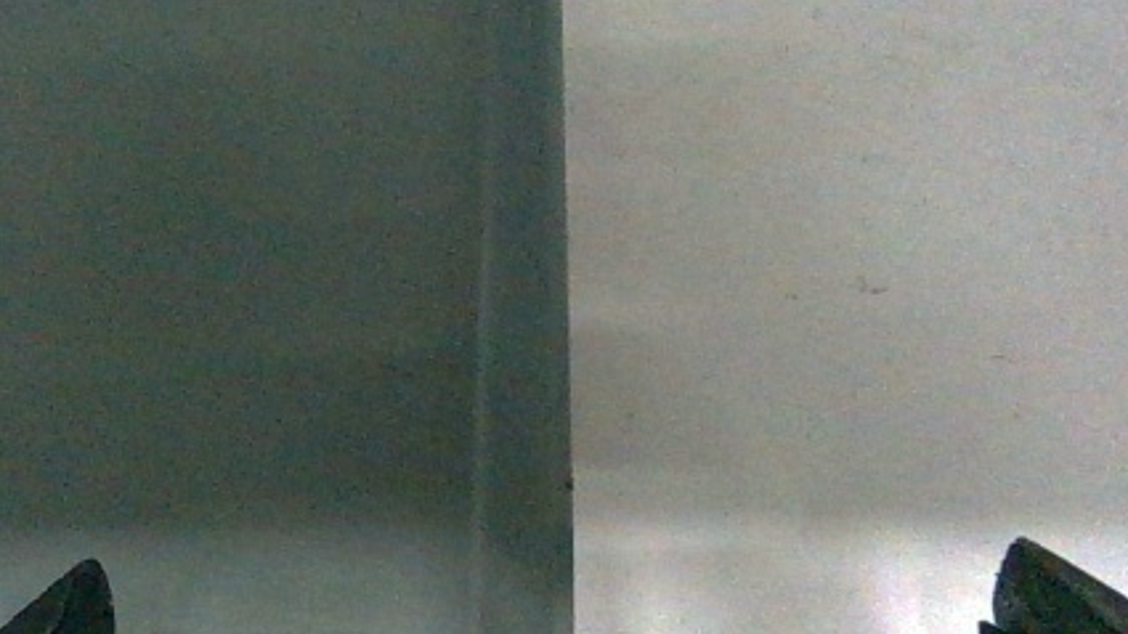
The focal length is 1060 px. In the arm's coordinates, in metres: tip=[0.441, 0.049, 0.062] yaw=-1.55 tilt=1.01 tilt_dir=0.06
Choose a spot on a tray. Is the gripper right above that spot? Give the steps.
Tray: at (51, 165)
Spot straight below the gripper: (533, 621)
Offset right in the picture ~ -0.067 m
Offset up in the picture ~ 0.065 m
Picture right, in the arm's axes = (cos(yaw), sin(yaw)) = (cos(-1.55), sin(-1.55)) = (0.021, -1.000)
Picture up, in the arm's axes = (-sin(yaw), cos(yaw)) = (1.000, 0.021)
Move = offset right * picture right + offset up * picture up = -0.067 * (0.021, -1.000) + 0.065 * (1.000, 0.021) = (0.064, 0.068) m
New position = tip + move = (0.441, 0.049) + (0.064, 0.068) = (0.505, 0.117) m
Length of the move = sqrt(0.064**2 + 0.068**2) = 0.093 m
Lined up (within 0.02 m)? 0.093 >= 0.02, so no
